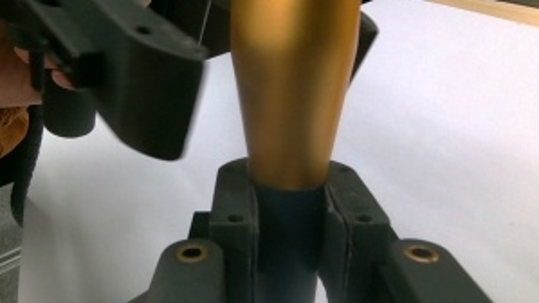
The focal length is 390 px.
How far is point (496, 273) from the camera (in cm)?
19.2
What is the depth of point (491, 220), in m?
0.216
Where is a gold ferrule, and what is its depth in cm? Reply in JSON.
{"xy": [294, 8], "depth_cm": 6.2}
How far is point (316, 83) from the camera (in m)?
0.069
